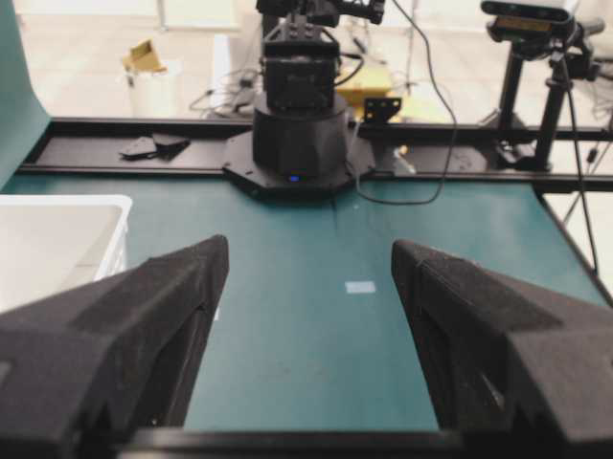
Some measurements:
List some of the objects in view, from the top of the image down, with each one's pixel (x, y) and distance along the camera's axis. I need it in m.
- cardboard box: [144, 56]; 2.921 m
- white plastic bin: [151, 95]; 2.958 m
- black plastic bracket: [377, 110]; 1.001 m
- white plastic bin: [50, 245]; 0.553 m
- white sticker: [353, 287]; 0.638 m

